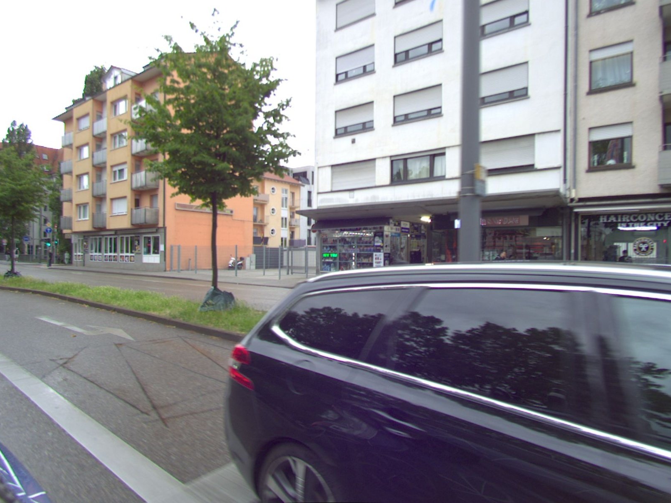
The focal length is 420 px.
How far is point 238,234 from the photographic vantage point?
132 feet

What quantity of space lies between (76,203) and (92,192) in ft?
11.2

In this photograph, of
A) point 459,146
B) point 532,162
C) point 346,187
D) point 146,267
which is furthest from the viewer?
point 146,267

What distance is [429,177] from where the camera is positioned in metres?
19.8

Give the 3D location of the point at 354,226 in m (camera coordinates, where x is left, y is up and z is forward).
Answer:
(-0.98, 1.24, 21.41)

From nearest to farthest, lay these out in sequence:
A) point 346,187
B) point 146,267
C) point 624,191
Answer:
point 624,191
point 346,187
point 146,267

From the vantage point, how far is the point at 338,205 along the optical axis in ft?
75.2

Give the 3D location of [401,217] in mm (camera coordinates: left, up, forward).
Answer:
(-3525, 1775, 22252)

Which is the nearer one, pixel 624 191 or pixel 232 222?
pixel 624 191

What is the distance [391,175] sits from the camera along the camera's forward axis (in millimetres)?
21131

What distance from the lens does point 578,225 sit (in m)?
16.0

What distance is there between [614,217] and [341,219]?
1231cm

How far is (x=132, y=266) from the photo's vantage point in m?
37.5

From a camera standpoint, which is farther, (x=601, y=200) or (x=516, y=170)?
(x=516, y=170)

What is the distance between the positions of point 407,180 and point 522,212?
5753 mm

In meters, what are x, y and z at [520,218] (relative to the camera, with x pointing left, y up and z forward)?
(-7.66, 1.33, 17.30)

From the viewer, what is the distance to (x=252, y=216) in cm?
4164

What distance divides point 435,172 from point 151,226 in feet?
84.0

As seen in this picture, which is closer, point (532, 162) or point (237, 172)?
point (237, 172)

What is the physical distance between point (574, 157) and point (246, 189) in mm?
12823

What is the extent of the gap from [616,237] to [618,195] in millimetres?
12034

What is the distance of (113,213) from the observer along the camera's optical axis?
37971 millimetres

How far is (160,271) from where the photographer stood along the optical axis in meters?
34.5
